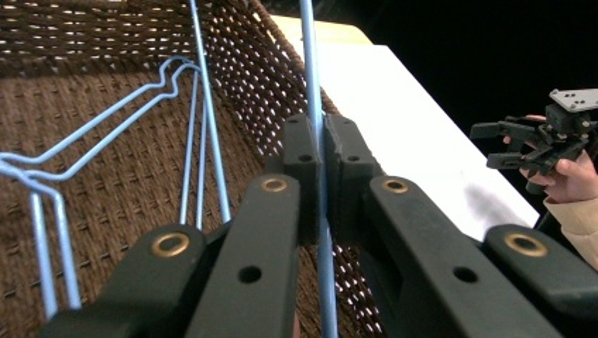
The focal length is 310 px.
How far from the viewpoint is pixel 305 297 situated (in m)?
0.26

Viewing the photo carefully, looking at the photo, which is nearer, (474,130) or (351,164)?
(351,164)

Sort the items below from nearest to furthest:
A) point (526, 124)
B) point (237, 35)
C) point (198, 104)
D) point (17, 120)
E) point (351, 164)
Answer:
point (351, 164) → point (17, 120) → point (237, 35) → point (198, 104) → point (526, 124)

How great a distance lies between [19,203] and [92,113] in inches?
3.73

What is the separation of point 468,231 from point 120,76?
500 mm

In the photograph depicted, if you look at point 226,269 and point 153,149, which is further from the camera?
point 153,149

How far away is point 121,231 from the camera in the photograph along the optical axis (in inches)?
8.80

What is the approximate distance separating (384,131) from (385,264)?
1.494ft

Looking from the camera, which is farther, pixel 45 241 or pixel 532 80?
pixel 532 80

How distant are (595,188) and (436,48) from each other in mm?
911

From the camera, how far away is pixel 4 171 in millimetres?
158

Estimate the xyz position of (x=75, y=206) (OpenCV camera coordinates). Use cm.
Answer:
(-16.1, 2.7, 21.8)

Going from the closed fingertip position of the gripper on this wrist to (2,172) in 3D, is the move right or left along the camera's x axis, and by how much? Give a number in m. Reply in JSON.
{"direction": "left", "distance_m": 0.158}

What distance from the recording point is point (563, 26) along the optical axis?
915 millimetres

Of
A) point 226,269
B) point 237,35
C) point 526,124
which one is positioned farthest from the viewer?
point 526,124

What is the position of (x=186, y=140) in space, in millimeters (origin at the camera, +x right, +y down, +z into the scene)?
(-109, -28, 296)

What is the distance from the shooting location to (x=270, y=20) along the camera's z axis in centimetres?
27.0

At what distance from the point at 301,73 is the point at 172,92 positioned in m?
0.15

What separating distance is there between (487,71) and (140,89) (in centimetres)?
114.4

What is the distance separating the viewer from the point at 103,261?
0.21m

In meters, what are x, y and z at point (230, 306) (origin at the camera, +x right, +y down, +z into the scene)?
(-0.011, 0.021, 0.047)

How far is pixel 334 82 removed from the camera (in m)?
0.52

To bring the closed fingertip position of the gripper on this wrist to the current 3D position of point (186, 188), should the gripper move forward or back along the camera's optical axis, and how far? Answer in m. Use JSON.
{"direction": "forward", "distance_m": 0.157}

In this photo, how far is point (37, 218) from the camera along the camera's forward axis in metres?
0.16

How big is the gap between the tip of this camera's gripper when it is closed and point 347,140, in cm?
1.5

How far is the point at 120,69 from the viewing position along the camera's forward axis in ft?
1.00

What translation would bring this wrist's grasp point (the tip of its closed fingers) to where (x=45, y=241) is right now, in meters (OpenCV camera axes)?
(-0.139, 0.043, 0.053)
